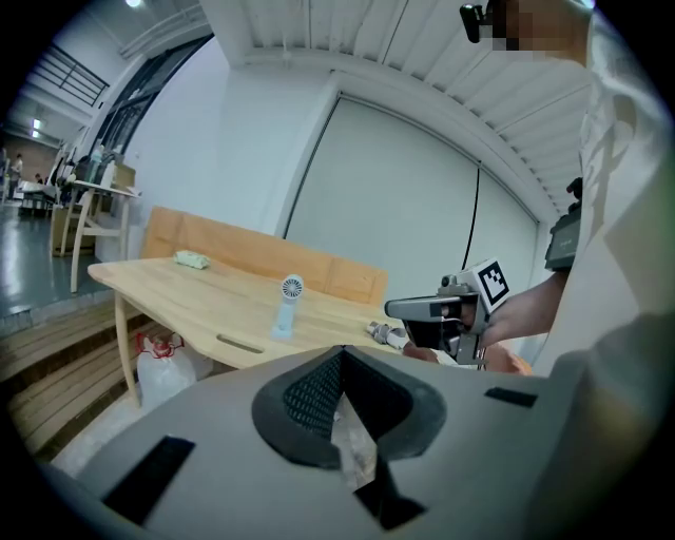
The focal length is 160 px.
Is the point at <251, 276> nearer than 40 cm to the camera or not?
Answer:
No
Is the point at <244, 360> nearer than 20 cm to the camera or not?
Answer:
No
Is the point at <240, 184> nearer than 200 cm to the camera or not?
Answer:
Yes
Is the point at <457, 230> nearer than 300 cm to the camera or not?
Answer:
Yes
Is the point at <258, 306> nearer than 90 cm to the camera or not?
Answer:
Yes
